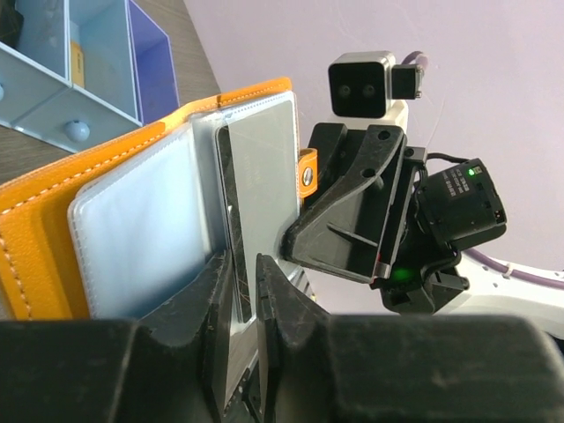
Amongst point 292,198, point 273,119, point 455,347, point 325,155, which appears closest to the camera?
point 455,347

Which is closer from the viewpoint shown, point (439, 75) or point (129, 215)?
point (129, 215)

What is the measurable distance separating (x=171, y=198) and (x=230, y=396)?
0.408 metres

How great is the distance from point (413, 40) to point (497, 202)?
49.6 cm

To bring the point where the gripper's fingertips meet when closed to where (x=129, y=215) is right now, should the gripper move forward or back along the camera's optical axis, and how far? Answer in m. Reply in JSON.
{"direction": "back", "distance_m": 0.051}

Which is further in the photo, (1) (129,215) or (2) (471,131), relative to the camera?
(2) (471,131)

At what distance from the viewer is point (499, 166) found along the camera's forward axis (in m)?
0.714

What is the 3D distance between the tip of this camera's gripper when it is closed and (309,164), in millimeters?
69

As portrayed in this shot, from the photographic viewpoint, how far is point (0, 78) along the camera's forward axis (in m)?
0.243

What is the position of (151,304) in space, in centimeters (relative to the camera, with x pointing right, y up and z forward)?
(-3.9, -2.8, 11.0)

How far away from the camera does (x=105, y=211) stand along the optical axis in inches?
3.48

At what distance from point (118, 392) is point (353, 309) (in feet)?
2.815

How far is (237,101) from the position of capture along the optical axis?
0.142 meters

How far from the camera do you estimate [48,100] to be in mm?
271

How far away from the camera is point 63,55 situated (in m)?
0.275

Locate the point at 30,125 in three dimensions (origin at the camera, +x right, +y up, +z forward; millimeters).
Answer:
(-208, 71, 296)

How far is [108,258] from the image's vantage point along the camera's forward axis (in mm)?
91

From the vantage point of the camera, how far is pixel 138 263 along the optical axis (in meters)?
0.102

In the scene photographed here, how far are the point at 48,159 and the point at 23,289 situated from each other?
0.289 meters

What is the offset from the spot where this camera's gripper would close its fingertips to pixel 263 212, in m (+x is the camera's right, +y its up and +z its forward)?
(0.008, 0.018, 0.014)

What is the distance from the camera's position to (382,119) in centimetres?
27.9

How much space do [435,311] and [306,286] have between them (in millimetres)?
491

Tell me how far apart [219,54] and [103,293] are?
749mm

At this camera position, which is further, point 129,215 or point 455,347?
point 129,215

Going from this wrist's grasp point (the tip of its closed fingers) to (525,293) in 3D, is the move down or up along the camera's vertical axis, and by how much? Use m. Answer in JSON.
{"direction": "down", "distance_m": 0.061}

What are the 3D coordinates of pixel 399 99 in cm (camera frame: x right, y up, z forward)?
(8.2, 7.9, 27.6)

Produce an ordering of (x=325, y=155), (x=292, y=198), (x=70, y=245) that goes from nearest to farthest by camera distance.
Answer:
(x=70, y=245) → (x=292, y=198) → (x=325, y=155)
